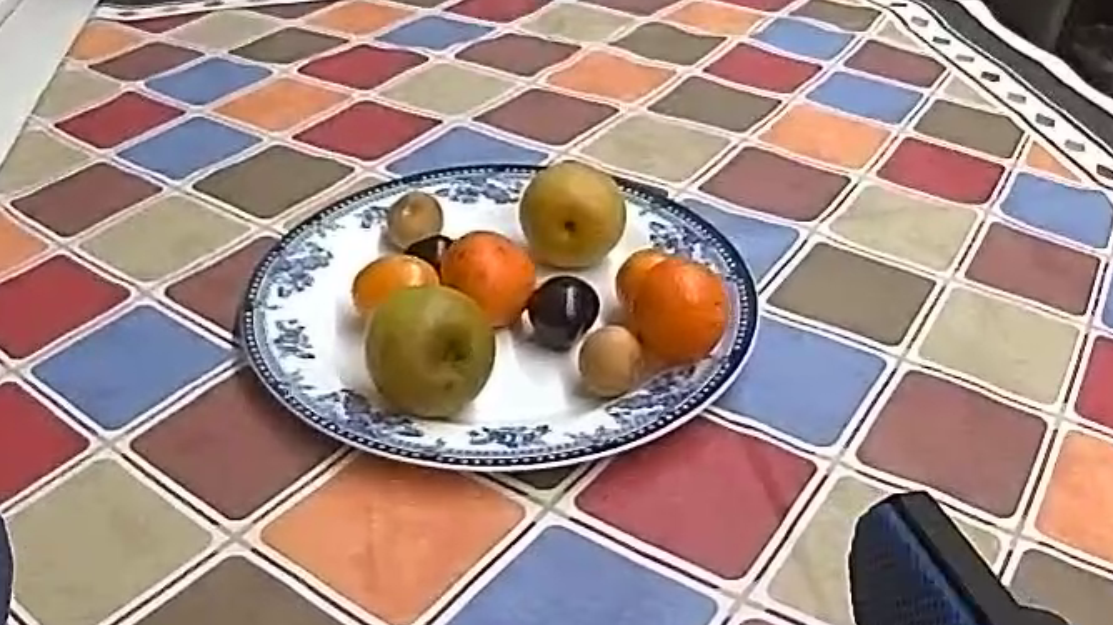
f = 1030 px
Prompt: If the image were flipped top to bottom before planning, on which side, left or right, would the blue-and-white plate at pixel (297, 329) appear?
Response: left

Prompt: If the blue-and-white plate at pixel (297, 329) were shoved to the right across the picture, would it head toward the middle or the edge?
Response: the middle

